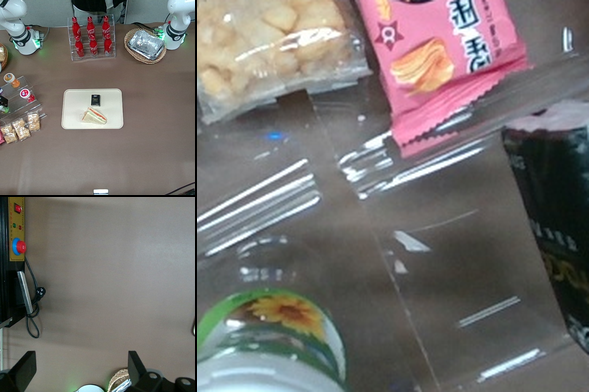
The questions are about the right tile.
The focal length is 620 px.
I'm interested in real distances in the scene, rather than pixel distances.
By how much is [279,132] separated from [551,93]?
12.5 cm

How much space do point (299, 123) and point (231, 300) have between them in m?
0.108

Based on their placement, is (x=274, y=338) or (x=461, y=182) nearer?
(x=274, y=338)

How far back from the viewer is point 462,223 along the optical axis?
0.290m

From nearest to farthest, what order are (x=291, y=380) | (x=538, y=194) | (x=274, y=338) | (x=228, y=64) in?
(x=291, y=380), (x=274, y=338), (x=538, y=194), (x=228, y=64)

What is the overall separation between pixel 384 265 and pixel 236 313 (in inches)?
4.81

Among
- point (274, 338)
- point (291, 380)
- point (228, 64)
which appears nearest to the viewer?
point (291, 380)

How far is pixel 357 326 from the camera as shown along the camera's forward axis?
0.944ft

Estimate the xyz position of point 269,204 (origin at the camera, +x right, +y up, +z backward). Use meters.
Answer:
(-0.057, -0.004, -0.276)

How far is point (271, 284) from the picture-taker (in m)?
0.280

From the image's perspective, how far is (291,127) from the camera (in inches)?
10.75

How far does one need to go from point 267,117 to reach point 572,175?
15.5 cm

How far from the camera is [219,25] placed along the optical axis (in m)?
0.223

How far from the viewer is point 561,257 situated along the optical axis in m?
0.179

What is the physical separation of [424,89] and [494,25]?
0.033 m

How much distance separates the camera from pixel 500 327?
0.297 meters

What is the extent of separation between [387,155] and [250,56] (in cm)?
8.6

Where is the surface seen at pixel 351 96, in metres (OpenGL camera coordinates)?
(-0.019, 0.044, -0.273)

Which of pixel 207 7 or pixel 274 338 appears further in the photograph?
pixel 207 7

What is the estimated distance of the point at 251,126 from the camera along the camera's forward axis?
0.887ft

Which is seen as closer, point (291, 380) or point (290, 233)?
point (291, 380)

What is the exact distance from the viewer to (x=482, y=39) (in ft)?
0.732

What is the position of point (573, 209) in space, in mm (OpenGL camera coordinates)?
(45, -3, -161)
